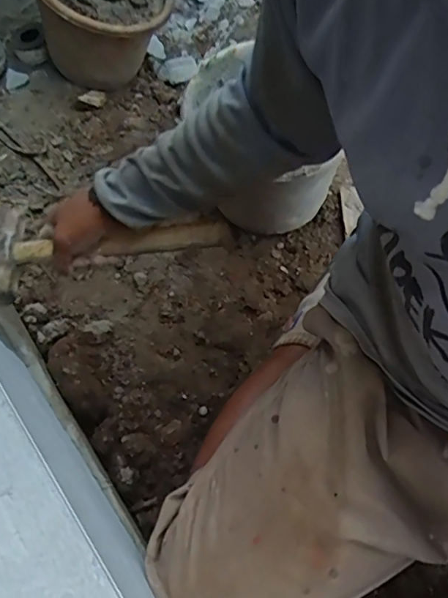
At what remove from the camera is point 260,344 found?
2.525ft

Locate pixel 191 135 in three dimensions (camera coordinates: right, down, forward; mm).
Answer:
(-31, -155, 494)

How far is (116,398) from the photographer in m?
0.77

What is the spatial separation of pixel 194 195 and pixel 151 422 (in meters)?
0.39

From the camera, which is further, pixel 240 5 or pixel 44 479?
pixel 240 5

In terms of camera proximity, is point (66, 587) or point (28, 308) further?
point (28, 308)

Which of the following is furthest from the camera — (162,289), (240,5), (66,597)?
(240,5)

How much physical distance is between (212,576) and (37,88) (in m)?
1.01

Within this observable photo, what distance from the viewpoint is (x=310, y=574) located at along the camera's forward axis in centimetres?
41.3

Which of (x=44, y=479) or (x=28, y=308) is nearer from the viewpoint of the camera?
(x=44, y=479)

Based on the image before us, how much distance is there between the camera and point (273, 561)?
0.41 meters

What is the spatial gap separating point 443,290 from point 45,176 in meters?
0.83

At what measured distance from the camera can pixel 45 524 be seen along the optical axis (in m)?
0.36

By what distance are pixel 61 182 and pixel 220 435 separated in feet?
2.11

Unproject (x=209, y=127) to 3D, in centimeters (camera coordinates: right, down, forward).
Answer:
(-1.3, -15.8, 48.5)

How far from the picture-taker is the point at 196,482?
472 mm

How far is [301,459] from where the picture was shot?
0.43m

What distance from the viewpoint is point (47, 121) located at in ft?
3.38

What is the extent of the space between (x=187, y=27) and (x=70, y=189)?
1.724 ft

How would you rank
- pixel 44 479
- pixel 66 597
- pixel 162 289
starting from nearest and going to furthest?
pixel 66 597
pixel 44 479
pixel 162 289

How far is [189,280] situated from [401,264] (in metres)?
0.50

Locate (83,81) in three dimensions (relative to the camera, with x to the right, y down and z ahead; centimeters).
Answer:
(-29.3, -45.4, 109.4)

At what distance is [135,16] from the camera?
97.8 centimetres
